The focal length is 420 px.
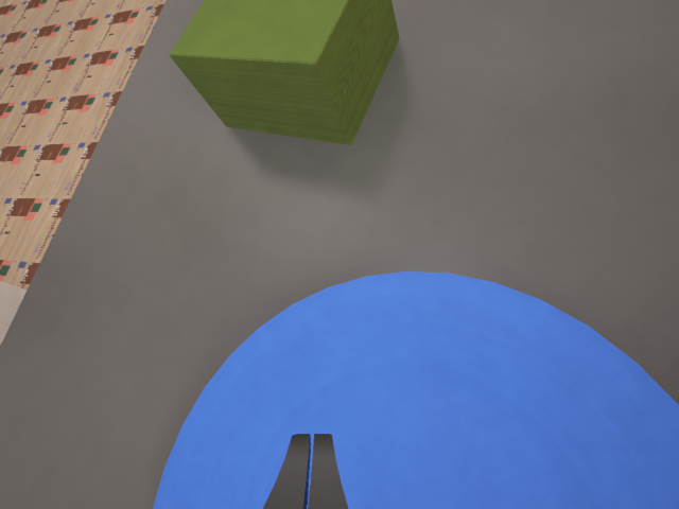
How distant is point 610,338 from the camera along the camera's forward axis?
21.0 centimetres

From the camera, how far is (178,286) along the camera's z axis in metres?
0.30

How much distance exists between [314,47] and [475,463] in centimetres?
24.0

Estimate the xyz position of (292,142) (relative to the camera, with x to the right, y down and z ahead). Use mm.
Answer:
(-37, -87, 329)

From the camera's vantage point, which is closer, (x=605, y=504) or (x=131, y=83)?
(x=605, y=504)

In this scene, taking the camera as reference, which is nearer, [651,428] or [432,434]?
[651,428]

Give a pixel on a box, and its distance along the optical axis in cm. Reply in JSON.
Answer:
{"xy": [290, 63], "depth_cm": 25.2}

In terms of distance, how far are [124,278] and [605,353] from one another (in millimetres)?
315

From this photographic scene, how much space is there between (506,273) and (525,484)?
0.10 m

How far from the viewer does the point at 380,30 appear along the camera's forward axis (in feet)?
1.00

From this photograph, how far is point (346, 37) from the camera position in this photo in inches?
10.49

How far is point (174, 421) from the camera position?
0.26 m

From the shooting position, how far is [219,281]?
0.972 ft

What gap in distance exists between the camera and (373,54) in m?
0.30

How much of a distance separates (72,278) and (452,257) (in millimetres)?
296

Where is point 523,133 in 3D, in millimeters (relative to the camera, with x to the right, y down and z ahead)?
(118, -78, 271)

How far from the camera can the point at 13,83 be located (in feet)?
6.55

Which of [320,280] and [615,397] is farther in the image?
[320,280]
